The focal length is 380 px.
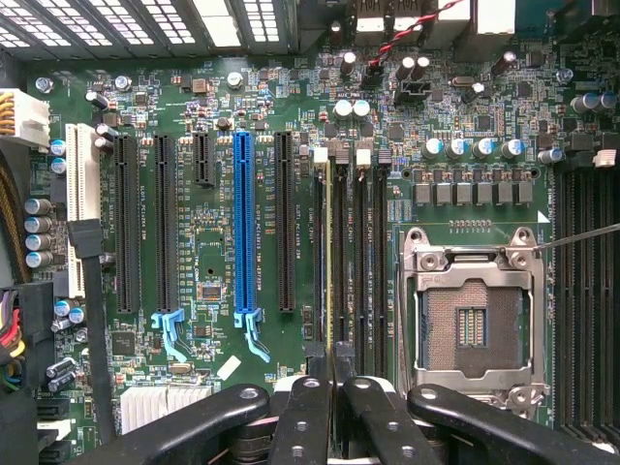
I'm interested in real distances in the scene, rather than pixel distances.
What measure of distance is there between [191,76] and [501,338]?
214mm

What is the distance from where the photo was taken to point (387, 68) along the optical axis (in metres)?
0.199

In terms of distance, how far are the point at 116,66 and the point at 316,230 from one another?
138 millimetres

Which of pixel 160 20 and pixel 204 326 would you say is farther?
pixel 204 326

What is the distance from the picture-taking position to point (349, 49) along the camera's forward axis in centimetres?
19.9

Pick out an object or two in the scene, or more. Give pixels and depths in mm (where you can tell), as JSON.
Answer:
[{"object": "white end clips", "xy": [322, 154], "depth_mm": 181}, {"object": "ram", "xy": [328, 262]}, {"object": "empty processor socket", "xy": [475, 325], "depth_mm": 198}]

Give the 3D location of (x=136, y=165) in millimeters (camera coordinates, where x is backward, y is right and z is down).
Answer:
(-197, -90, -37)

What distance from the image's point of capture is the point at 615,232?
198mm

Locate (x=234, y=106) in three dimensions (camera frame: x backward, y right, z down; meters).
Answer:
(-0.201, -0.039, -0.069)

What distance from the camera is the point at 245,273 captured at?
196 mm

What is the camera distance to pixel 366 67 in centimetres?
18.5

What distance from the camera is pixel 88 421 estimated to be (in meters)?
0.205

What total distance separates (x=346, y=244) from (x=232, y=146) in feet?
0.259

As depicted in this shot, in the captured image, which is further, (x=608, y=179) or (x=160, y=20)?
(x=608, y=179)

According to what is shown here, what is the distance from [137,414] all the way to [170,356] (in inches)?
1.27

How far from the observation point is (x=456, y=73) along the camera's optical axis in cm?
20.0

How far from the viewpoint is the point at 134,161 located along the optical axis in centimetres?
19.6
